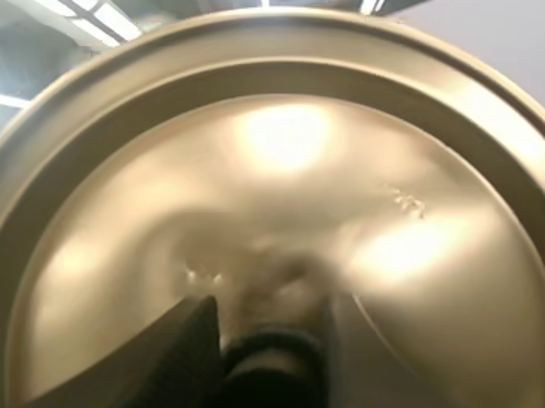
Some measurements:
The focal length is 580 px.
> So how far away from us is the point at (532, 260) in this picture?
The depth is 5 inches.
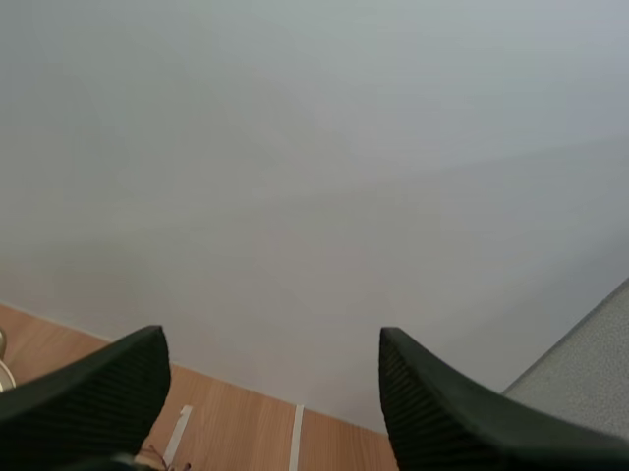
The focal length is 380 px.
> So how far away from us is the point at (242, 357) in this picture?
The depth is 22 inches.
